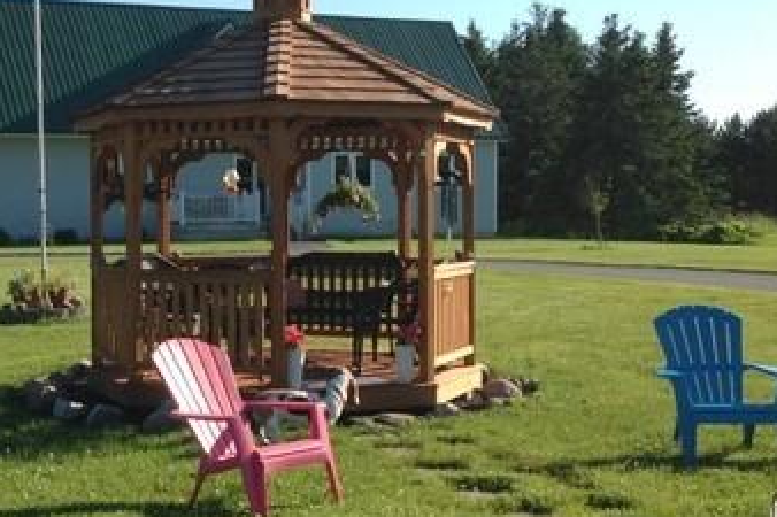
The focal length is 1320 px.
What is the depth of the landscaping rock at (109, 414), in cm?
996.9
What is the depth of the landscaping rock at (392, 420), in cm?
994.5
